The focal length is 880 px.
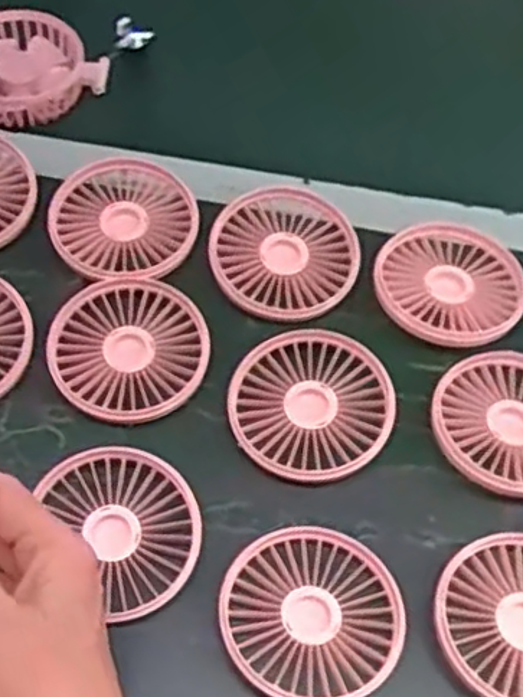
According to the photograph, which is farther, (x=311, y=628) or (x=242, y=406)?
(x=242, y=406)

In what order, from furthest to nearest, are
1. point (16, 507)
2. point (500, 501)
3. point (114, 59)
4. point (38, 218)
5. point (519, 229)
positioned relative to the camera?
point (114, 59)
point (519, 229)
point (38, 218)
point (500, 501)
point (16, 507)

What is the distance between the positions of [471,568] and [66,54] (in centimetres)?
44.3

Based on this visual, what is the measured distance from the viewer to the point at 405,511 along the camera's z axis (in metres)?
0.47

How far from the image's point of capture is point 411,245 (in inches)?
21.61

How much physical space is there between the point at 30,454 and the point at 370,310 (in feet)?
0.70

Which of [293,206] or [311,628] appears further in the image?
[293,206]

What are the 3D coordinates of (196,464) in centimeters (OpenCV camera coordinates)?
(-3.5, 6.3, 47.2)

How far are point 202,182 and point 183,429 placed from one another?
189 millimetres

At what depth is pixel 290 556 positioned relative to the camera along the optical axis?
0.44 meters

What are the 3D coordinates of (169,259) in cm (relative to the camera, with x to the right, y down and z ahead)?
(-5.4, -5.2, 52.0)

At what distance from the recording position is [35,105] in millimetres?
601

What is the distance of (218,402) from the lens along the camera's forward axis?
0.49 m

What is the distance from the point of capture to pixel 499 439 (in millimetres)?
481

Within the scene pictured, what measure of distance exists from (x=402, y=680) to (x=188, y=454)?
0.16 meters

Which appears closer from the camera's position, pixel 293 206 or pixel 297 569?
pixel 297 569

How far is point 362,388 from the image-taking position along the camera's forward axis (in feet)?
1.60

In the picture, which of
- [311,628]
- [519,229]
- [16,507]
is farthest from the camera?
[519,229]

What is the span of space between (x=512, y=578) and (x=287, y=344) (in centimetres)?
17.2

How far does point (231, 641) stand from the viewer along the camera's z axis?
41.1cm

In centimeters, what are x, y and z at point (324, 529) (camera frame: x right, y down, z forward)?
(3.2, 9.2, 44.7)

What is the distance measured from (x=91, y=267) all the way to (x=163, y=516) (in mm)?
155

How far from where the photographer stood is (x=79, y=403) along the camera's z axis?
47.3 centimetres
